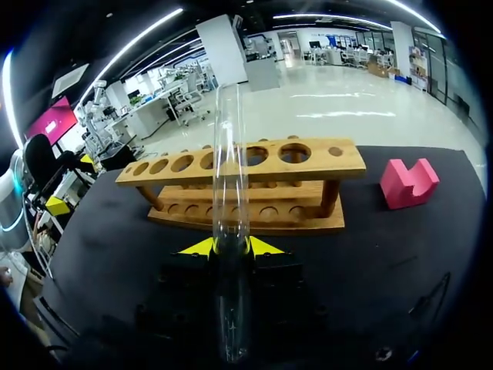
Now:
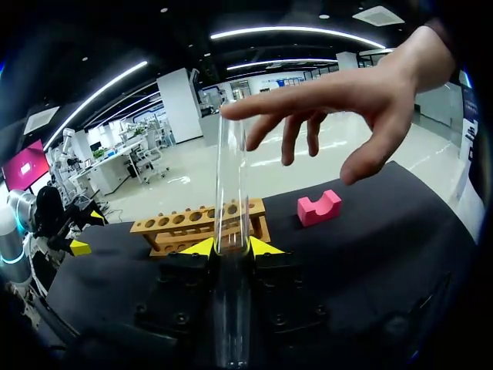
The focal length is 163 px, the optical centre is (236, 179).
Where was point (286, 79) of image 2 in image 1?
[337, 35]
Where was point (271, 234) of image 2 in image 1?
[344, 212]
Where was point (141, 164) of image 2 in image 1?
[180, 107]
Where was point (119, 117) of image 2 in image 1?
[158, 65]
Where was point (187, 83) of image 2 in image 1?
[230, 29]
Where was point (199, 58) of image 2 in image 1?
[241, 5]
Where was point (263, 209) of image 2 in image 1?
[360, 163]
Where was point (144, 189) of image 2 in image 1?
[183, 131]
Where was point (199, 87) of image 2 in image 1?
[244, 34]
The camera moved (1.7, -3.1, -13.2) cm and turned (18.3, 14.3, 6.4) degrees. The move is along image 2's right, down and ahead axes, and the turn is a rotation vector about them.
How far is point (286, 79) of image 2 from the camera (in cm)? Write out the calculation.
Same point in image 1: (337, 35)
Lens distortion: too large to triangulate
Depth by eye ≈ 541.0 cm
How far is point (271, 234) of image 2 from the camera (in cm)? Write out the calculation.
Same point in image 1: (344, 212)
Lens distortion: too large to triangulate
Depth by eye ≈ 28.1 cm
